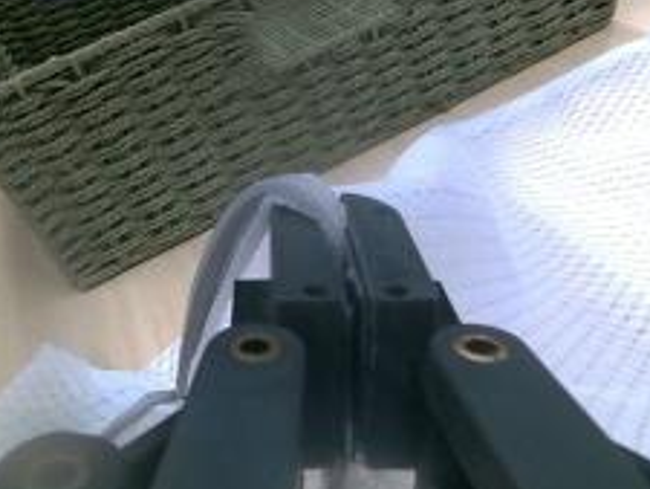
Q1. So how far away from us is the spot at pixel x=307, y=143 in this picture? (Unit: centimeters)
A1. Estimated at 35.7 cm.

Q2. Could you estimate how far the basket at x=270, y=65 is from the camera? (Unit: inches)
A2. 12.7 in from the camera.

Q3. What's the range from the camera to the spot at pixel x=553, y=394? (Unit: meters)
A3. It's 0.065 m away.

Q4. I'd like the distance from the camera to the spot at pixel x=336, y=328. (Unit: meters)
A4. Roughly 0.081 m.

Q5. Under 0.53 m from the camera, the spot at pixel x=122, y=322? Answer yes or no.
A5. yes

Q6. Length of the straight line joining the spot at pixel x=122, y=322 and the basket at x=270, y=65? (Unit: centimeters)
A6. Around 15.4 cm, point to point.

